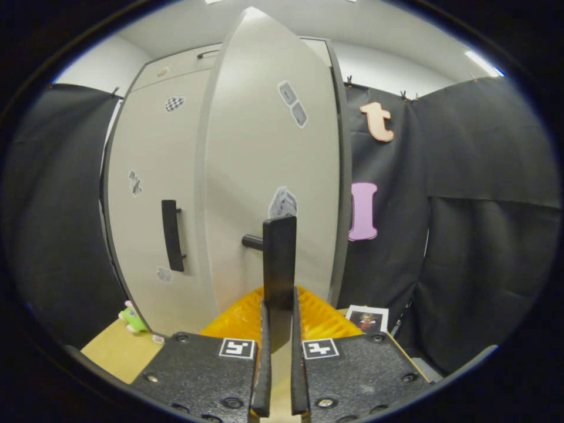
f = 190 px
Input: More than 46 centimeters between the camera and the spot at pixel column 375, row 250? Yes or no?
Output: Yes.
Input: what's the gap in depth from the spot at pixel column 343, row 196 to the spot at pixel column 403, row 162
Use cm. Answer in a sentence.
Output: In this image, the spot at pixel column 403, row 162 is behind the spot at pixel column 343, row 196 by roughly 51.3 centimeters.
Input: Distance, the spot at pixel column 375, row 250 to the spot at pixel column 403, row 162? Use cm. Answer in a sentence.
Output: The straight-line distance between the spot at pixel column 375, row 250 and the spot at pixel column 403, row 162 is 54.8 centimeters.
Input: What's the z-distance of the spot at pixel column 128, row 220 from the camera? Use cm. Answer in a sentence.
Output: The spot at pixel column 128, row 220 has a depth from the camera of 29.7 centimeters.
